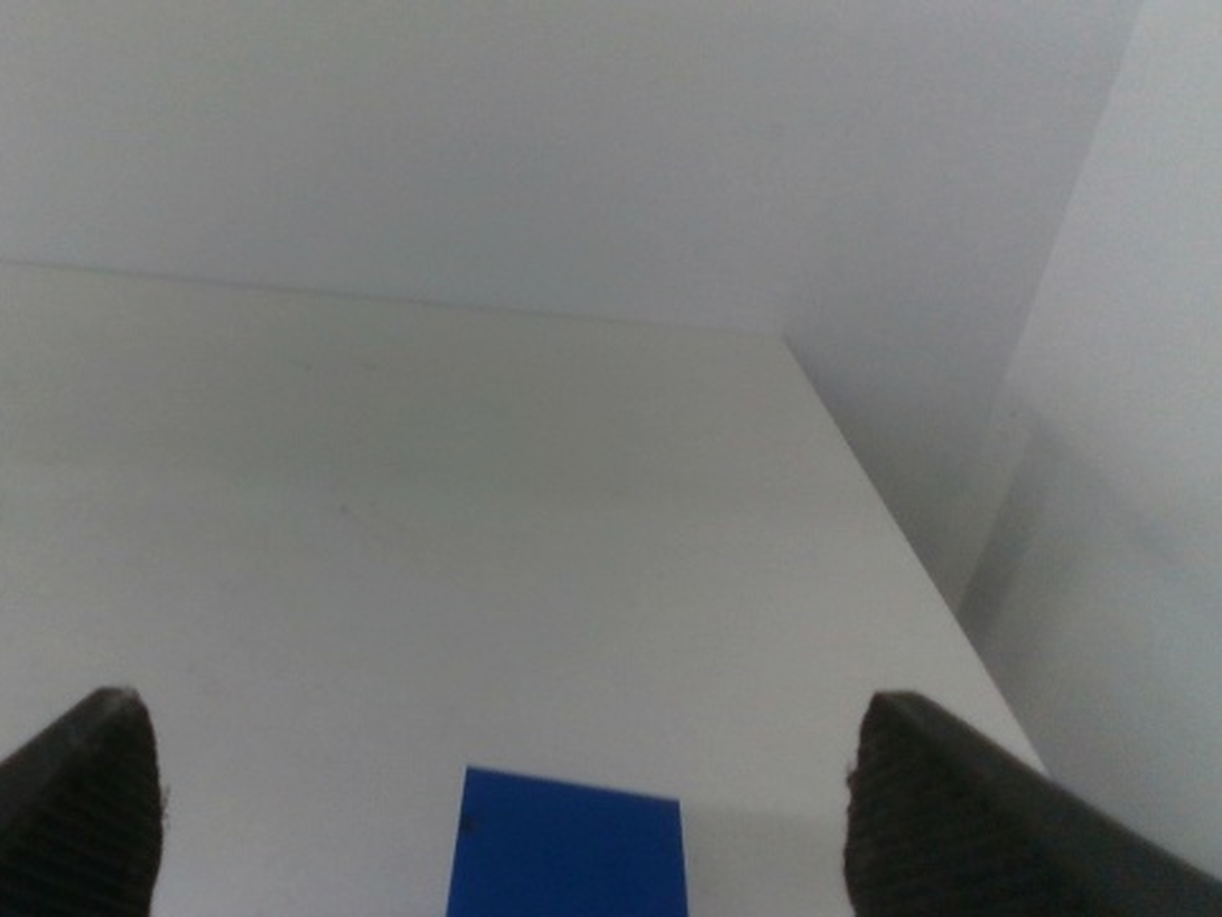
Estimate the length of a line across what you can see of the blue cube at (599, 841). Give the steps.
True span ≈ 5.0 cm
Edges: (456, 841), (681, 841)
Span in pixels = 681 - 456 = 225 px
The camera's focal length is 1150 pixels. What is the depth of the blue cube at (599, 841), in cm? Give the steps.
Distance from the camera = focal length * true span / span in pixels = 1150 * 5.0 / 225 = 25.6 cm
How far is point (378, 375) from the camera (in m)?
0.567
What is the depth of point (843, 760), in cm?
35.8
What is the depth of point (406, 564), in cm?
42.7
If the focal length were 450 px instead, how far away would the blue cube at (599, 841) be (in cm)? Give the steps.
Distance from the camera = focal length * true span / span in pixels = 450 * 5.0 / 225 = 10.0 cm
